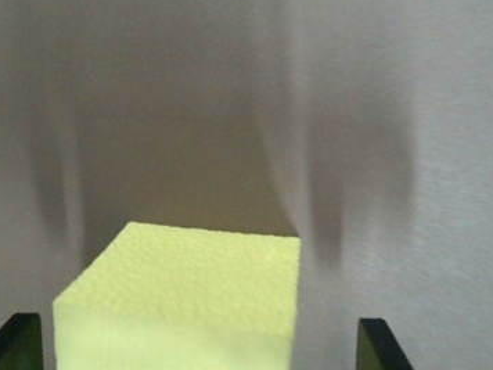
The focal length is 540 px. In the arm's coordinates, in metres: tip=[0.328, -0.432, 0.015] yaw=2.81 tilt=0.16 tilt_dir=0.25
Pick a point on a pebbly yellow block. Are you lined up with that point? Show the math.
Pebbly yellow block: pixel (176, 327)
Going straight down, the gripper lands at: (200, 346)
Error right in the picture ≈ 0.003 m
Error up in the picture ≈ 0.026 m
Picture right, in the arm's axes = (cos(yaw), sin(yaw)) = (cos(2.81), sin(2.81)) = (-0.946, 0.326)
Picture up, in the arm's axes = (-sin(yaw), cos(yaw)) = (-0.326, -0.946)
Move = error right · picture right + error up · picture up = 0.003 · (-0.946, 0.326) + 0.026 · (-0.326, -0.946) = (-0.011, -0.024) m
Goal = tip + move = (0.328, -0.432) + (-0.011, -0.024) = (0.317, -0.456) m
Distance to move = √((-0.011)² + (-0.024)²) = 0.026 m
Lined up (within 0.02 m)? 0.026 ≥ 0.02, so no
